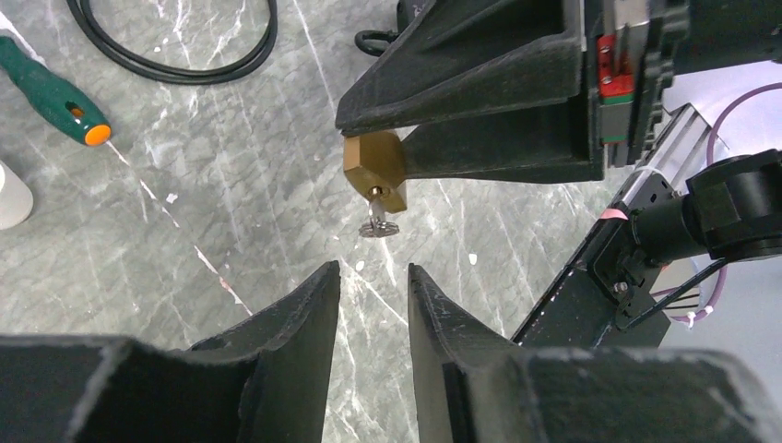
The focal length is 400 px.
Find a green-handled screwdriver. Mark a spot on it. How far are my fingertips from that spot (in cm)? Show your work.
Where the fingertips would meet: pixel (373, 270), depth ≈ 14.9 cm
Green-handled screwdriver: pixel (58, 101), depth ≈ 23.9 cm
Forward = object depth - fingertip depth = 23.9 - 14.9 = 9.0 cm
Right of the fingertips ≈ -19.5 cm
Down from the fingertips ≈ -9.2 cm
Distance = sqrt(forward^2 + right^2 + down^2) = sqrt(9.0^2 + (-19.5)^2 + (-9.2)^2) = 23.4 cm
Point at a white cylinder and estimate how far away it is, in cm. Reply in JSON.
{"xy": [20, 196], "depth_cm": 21.9}
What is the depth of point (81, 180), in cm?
25.5
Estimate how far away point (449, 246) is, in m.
0.350
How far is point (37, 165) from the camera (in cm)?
24.8
